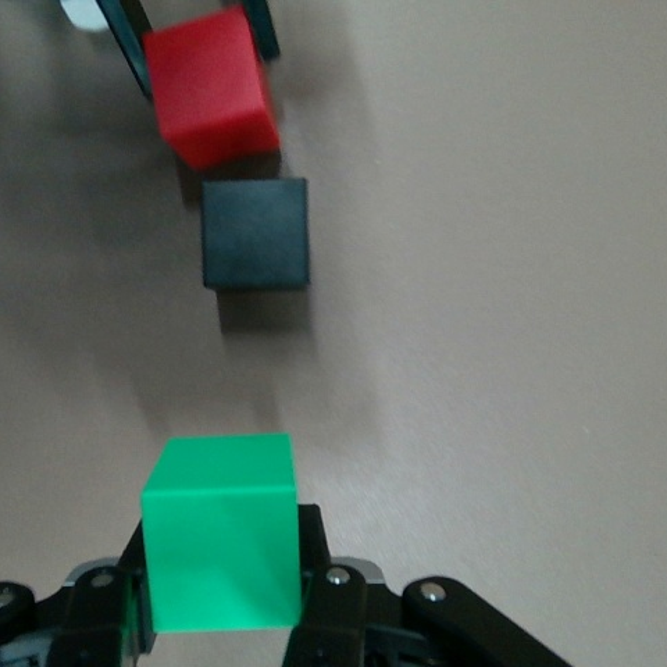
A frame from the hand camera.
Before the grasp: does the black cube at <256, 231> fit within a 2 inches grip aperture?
Yes.
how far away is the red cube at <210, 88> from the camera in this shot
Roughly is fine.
7 inches.
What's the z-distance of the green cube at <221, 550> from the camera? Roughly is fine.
5 inches.
